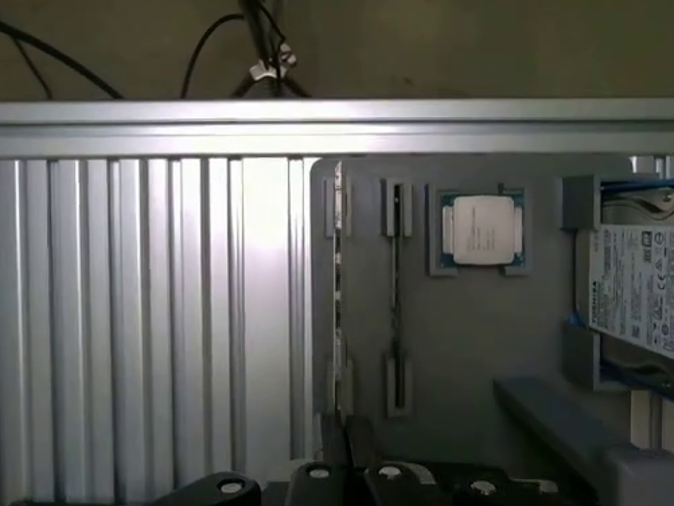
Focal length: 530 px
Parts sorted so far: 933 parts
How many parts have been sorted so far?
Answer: 933 parts
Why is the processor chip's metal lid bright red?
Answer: The chip's lid isn't red; it's a pale silvery white.
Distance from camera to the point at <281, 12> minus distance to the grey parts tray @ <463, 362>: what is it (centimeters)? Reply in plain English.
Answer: Looks like 81 cm.
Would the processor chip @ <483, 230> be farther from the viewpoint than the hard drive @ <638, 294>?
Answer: Yep
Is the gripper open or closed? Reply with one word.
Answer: Closed
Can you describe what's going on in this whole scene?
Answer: A dark gripper reaches in from the bottom edge over a grey fixture that holds computer parts, including a processor chip, thin upright modules and a labelled drive. The fixture sits on a ribbed silver metal surface. Behind the metal edge are a few black cables against a drab olive-brown background.
